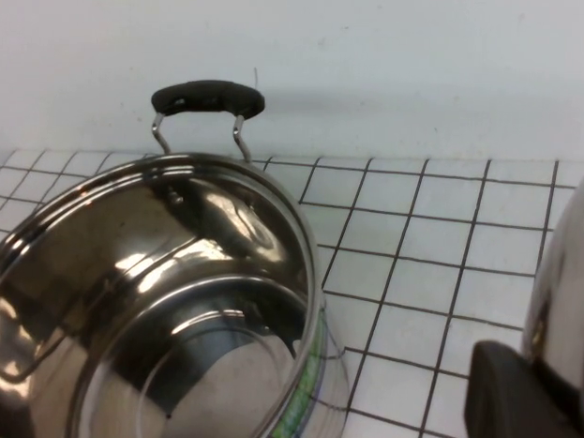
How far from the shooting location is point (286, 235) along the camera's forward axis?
1.119 feet

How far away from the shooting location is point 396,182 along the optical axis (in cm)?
46.8

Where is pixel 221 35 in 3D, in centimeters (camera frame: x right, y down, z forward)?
(-5.4, -14.1, 44.1)

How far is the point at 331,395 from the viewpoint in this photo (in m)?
0.32

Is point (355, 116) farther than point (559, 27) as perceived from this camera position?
Yes

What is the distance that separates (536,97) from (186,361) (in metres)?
0.31

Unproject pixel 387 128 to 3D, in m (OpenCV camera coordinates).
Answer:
(0.078, -0.074, 0.465)

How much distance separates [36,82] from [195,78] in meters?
0.18

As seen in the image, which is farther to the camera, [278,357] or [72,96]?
[72,96]

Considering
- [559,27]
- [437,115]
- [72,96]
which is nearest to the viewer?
[559,27]

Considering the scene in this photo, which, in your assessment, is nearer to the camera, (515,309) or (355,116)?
(515,309)

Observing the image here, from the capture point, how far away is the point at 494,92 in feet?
1.33

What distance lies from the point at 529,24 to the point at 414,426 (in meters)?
0.26

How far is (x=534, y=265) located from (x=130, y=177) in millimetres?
277

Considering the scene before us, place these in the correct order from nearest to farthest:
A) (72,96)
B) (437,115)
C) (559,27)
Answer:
(559,27), (437,115), (72,96)

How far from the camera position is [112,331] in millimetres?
416

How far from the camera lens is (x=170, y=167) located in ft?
1.23

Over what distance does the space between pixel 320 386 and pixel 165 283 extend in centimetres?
17.2

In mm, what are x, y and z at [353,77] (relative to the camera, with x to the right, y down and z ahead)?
(47, -107, 434)

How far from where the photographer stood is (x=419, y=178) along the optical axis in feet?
1.52

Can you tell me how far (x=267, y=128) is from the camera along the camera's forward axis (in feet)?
1.67

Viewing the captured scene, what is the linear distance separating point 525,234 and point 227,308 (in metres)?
0.22

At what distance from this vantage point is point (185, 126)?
54.3cm
